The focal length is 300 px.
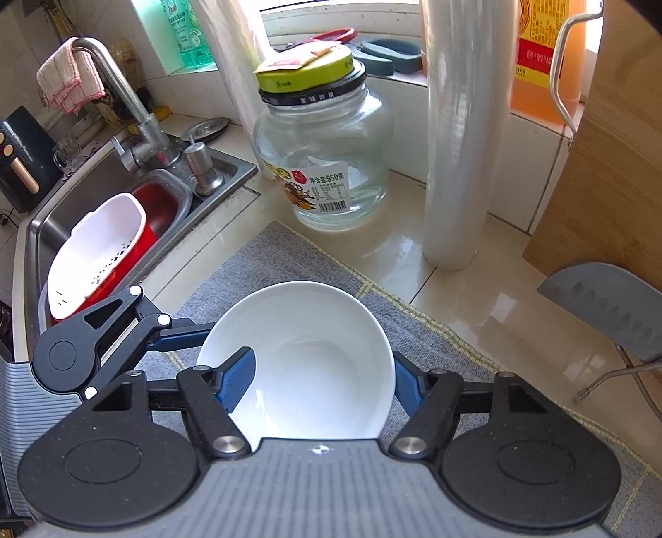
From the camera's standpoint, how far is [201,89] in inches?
16.94

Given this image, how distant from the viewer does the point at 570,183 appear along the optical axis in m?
0.117

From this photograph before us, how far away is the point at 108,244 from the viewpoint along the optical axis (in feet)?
1.328

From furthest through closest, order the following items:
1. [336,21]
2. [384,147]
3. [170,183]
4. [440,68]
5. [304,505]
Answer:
1. [170,183]
2. [336,21]
3. [384,147]
4. [440,68]
5. [304,505]

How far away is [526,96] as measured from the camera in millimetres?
147

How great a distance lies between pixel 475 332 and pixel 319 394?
0.126 metres

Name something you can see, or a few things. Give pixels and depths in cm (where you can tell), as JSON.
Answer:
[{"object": "wooden board", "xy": [612, 174]}, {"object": "white strainer", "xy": [95, 252], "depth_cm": 39.9}, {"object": "sink", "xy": [54, 223]}]

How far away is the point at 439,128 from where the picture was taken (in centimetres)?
14.4

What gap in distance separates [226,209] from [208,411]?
0.961ft

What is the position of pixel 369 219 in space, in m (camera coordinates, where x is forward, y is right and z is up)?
(0.272, 0.044, 0.058)

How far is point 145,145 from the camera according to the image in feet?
1.283

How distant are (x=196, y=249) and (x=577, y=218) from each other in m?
0.324

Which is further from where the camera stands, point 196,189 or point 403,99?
point 196,189

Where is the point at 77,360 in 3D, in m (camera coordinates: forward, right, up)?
(0.120, -0.128, -0.040)

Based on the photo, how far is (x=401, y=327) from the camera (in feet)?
0.685

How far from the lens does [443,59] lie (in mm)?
108

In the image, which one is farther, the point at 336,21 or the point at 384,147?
the point at 336,21

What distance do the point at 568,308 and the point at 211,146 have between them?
476 millimetres
